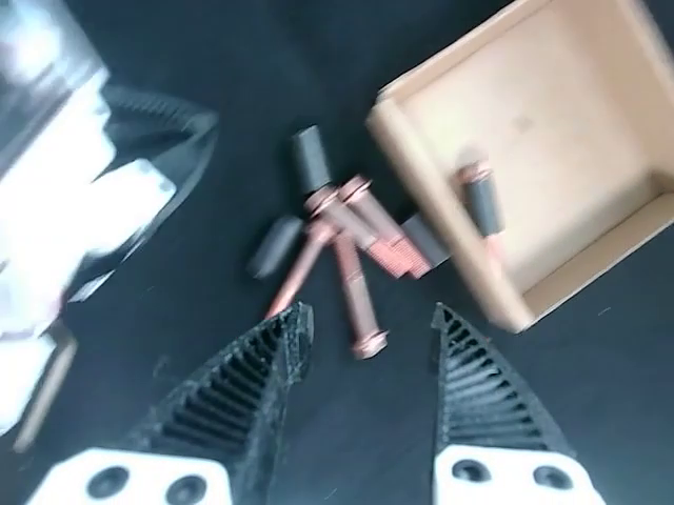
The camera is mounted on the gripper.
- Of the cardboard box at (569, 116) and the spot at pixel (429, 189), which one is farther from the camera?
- the cardboard box at (569, 116)
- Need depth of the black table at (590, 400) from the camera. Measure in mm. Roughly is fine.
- 320 mm
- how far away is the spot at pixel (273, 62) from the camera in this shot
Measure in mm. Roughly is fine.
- 289 mm
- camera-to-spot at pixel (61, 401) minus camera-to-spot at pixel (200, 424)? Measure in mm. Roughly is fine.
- 190 mm
